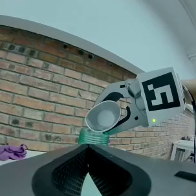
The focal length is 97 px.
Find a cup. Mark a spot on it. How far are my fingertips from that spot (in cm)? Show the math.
Where the fingertips would meet: at (93, 142), depth ≈ 11.0 cm
Cup: at (103, 116), depth ≈ 22.6 cm
Forward = object depth − fingertip depth = 22.6 − 11.0 = 11.6 cm
Right of the fingertips ≈ 3.1 cm
Down from the fingertips ≈ -0.9 cm
Distance = √(forward² + right² + down²) = √(11.6² + 3.1² + (-0.9)²) = 12.0 cm
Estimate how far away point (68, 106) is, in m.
0.590
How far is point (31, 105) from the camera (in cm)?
49.9
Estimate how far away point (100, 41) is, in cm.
55.9
